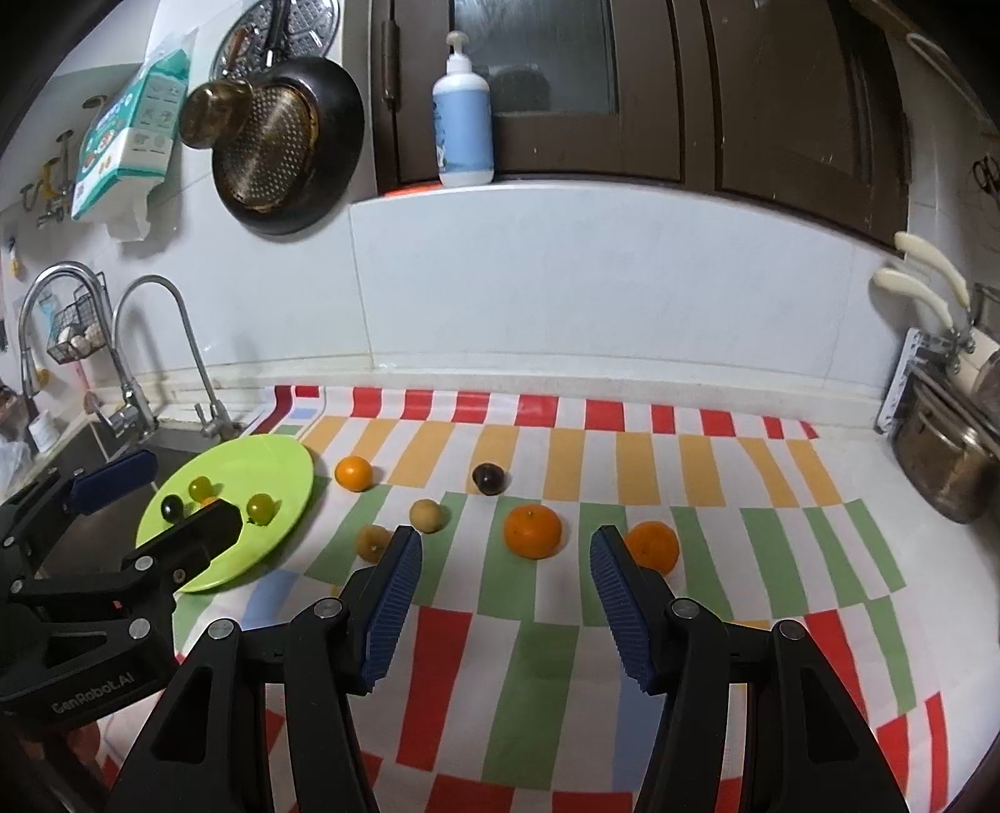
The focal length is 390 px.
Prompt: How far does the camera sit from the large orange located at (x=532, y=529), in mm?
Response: 259 millimetres

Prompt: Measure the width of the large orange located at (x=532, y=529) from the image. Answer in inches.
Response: 1.6 inches

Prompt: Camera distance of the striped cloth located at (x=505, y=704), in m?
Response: 0.179 metres

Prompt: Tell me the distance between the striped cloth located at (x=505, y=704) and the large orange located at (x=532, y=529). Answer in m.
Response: 0.120 metres

